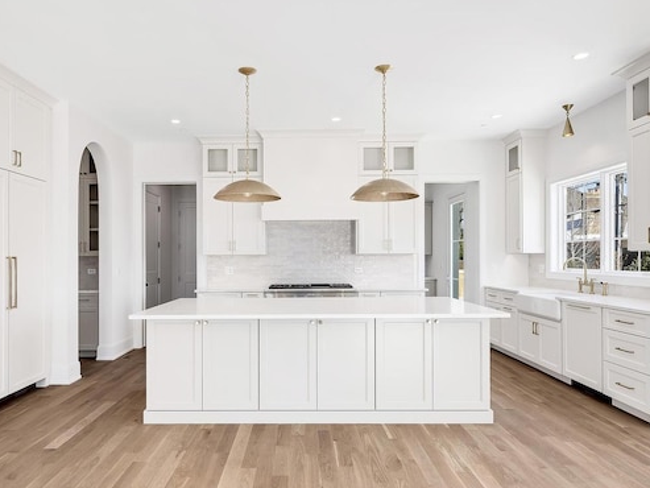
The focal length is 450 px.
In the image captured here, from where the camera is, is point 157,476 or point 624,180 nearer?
point 157,476

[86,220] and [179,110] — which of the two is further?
[86,220]

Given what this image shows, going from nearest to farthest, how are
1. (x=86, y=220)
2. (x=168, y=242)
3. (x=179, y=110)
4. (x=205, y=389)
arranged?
1. (x=205, y=389)
2. (x=179, y=110)
3. (x=86, y=220)
4. (x=168, y=242)

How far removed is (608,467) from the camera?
2.77 m

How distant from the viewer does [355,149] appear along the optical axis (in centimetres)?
570

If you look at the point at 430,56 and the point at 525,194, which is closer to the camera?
the point at 430,56

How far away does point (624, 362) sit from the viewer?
3.68 meters

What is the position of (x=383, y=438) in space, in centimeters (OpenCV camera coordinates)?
(39, 133, 311)

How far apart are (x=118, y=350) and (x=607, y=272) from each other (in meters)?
5.57

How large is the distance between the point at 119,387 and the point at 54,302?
3.37ft

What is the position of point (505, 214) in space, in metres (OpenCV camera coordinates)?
(2.39, -0.39, 6.28)

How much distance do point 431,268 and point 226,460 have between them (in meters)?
6.29

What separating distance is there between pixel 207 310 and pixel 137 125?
3.03 meters

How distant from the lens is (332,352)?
3409mm

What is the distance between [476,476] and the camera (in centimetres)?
259

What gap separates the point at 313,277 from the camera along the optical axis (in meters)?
6.15

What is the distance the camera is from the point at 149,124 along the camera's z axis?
523cm

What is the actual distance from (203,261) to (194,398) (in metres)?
2.96

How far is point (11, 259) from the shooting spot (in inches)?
144

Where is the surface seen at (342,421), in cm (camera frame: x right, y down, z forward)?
(12, 132, 337)

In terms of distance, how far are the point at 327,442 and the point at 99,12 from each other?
124 inches

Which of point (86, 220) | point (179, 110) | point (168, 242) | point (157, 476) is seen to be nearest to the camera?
point (157, 476)

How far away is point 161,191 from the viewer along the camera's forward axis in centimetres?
731
